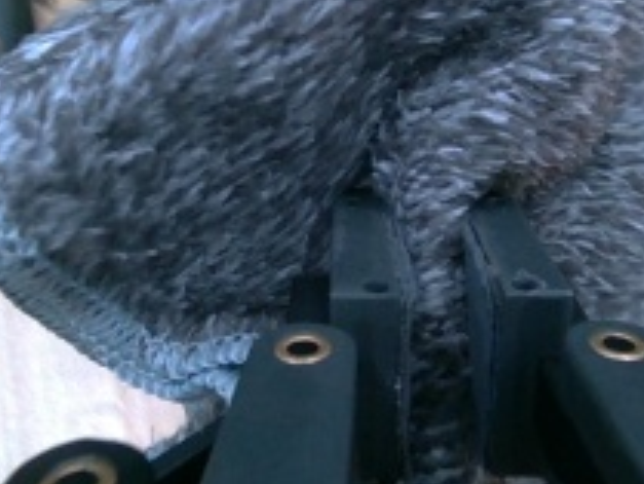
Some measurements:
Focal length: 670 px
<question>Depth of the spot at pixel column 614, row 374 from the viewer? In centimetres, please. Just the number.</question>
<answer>6.5</answer>
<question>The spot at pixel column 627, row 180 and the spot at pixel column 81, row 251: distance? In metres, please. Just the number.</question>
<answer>0.078</answer>
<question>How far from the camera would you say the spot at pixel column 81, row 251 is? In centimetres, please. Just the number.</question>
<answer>8.2</answer>
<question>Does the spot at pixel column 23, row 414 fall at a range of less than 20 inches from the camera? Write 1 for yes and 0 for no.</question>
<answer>1</answer>
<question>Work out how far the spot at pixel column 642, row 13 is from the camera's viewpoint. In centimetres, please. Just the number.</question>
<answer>9.1</answer>
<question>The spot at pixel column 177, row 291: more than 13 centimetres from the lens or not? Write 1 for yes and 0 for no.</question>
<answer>0</answer>
